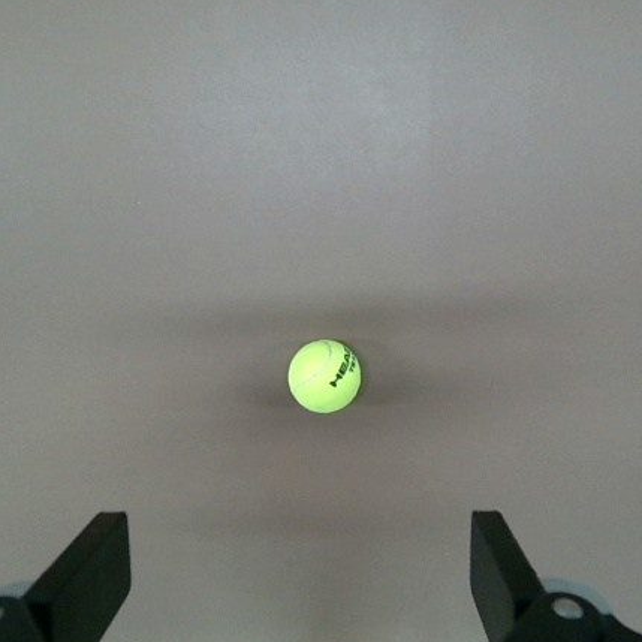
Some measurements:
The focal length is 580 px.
I want to know the distance between the gripper fingertips and the small fuzzy yellow-green tennis ball at column 325, row 365. In metres, please. A rough figure will do.
around 0.32 metres

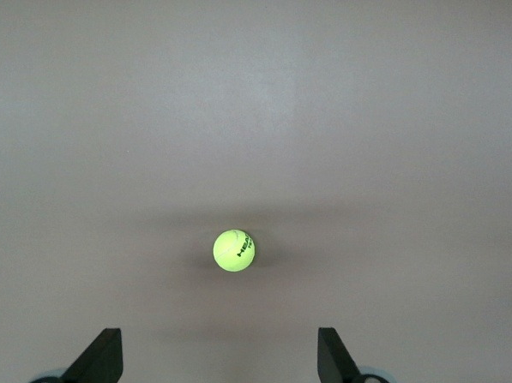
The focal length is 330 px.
I want to know the distance between the gripper fingertips and the small fuzzy yellow-green tennis ball at column 234, row 246. In metres, please. A rough figure will do.
around 0.32 metres

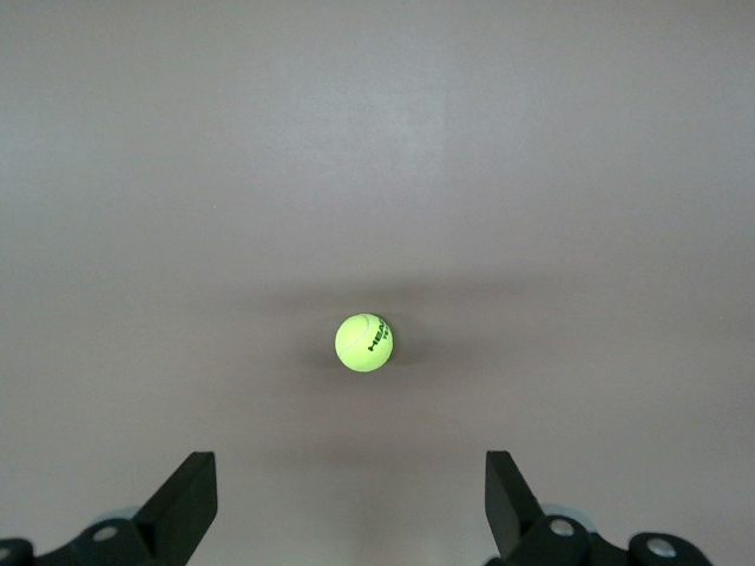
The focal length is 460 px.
I want to know the distance between the gripper fingertips and the yellow-green tennis ball at column 362, row 336. In metres, please. A rough figure will do.
around 0.31 metres

